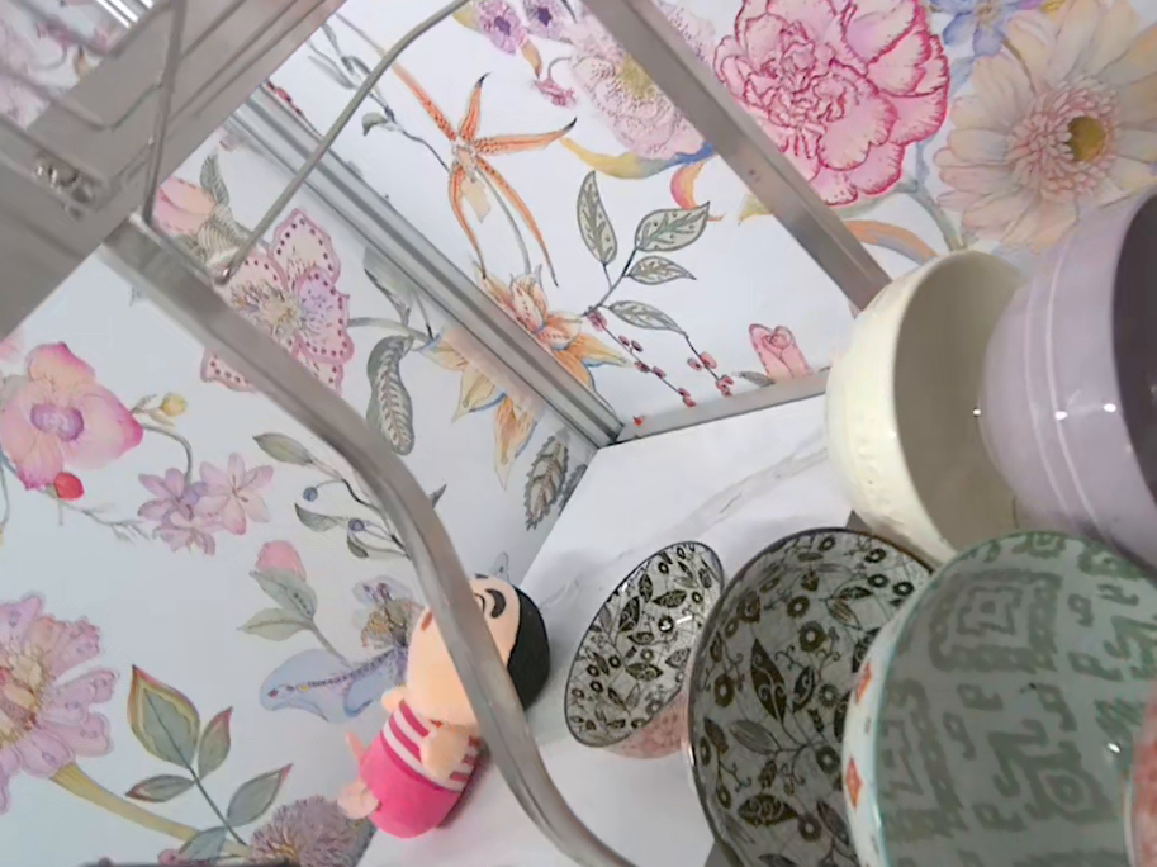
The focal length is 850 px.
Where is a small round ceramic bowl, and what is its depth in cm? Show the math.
Pixel: (907, 450)
Endpoints: (921, 554), (924, 266)
Size in pixels = sqrt((924 - 921)^2 + (554 - 266)^2) = 288 px
Actual size: about 9.4 cm
Distance = focal length * actual size / size in pixels = 850 * 9.4 / 288 = 27.7 cm
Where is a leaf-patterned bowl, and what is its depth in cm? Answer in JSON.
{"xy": [629, 667], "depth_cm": 50.3}
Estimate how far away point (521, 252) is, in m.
0.747
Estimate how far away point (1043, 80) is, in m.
0.409
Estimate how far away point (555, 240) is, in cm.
71.1
